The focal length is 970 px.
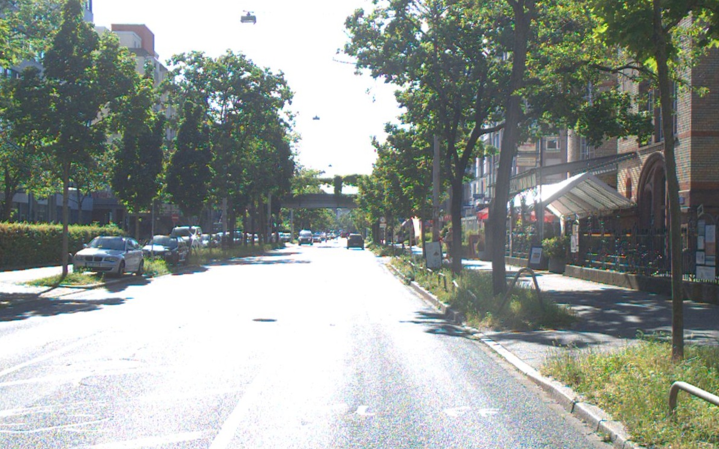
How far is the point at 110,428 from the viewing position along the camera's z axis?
7.74m

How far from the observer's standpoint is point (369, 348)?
44.7 ft

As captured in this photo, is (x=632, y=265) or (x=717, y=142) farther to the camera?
(x=717, y=142)

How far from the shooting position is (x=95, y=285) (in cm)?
3018

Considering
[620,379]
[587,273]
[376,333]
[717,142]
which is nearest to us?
[620,379]

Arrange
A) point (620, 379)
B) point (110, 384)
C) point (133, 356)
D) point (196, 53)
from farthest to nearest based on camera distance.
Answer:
1. point (196, 53)
2. point (133, 356)
3. point (110, 384)
4. point (620, 379)

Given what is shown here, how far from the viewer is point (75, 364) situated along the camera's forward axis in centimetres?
1151

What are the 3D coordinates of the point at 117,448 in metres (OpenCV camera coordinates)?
(-1.72, 1.52, 6.89)

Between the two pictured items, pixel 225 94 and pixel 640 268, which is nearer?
pixel 640 268

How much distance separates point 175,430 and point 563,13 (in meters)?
14.3

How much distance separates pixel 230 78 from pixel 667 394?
65.6 m

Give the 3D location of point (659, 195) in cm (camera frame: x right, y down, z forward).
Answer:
(1110, -105, 3559)

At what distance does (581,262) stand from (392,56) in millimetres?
8494

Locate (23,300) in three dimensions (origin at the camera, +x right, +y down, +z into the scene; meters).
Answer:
(-8.47, 1.82, 24.56)

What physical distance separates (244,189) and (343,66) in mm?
48083

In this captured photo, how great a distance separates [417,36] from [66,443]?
932 inches

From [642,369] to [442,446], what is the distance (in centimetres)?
265

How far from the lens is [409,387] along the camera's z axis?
9.90 metres

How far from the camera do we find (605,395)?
346 inches

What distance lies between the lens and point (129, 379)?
10.3 meters

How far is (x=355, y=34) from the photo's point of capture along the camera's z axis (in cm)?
2733

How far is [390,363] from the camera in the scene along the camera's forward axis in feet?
39.3

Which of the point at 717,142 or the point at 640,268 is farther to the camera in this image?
the point at 717,142
